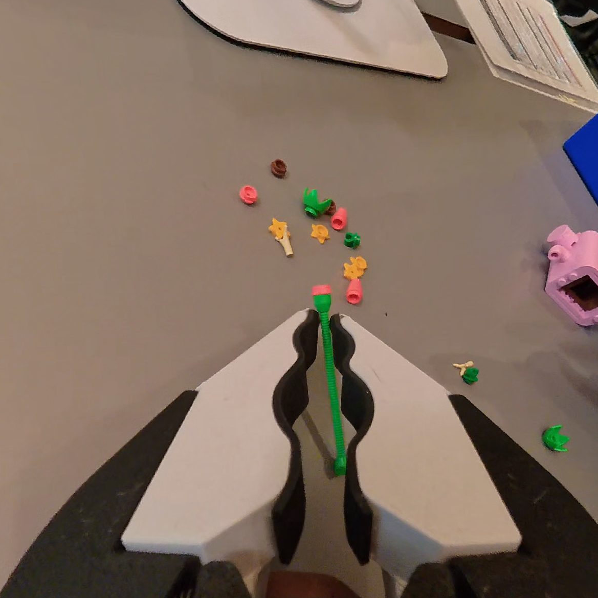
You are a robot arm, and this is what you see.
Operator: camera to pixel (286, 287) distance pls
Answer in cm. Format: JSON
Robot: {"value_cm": 18.2}
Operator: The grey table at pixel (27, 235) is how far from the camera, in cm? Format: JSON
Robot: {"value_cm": 14.4}
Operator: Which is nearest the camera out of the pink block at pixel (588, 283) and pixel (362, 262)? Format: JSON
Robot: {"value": "pixel (362, 262)"}
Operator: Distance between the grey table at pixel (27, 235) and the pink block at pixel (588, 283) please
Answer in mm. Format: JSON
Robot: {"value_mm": 328}
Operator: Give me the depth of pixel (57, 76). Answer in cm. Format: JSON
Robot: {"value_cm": 17.8}
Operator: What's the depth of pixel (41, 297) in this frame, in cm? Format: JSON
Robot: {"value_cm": 13.7}
